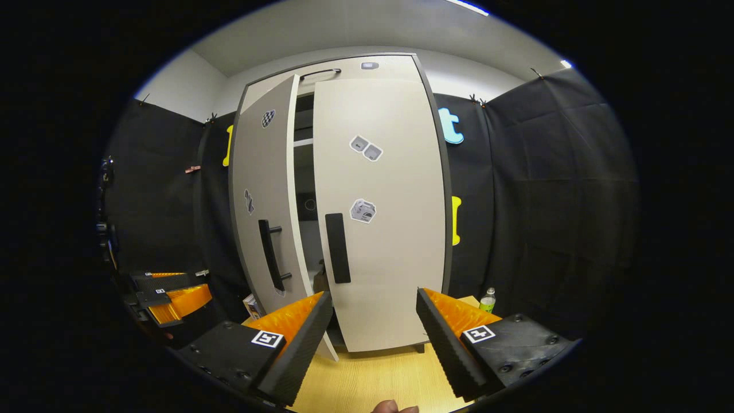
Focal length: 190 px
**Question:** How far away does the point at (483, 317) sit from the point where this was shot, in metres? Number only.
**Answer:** 0.08

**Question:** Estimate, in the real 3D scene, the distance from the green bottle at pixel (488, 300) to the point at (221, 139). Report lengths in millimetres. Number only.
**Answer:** 1662

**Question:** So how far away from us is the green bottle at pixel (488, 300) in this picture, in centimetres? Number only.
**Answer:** 54

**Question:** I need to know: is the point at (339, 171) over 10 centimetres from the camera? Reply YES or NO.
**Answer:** YES.

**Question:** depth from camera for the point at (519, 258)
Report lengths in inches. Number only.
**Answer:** 31

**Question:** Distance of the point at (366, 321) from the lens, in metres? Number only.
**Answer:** 0.37

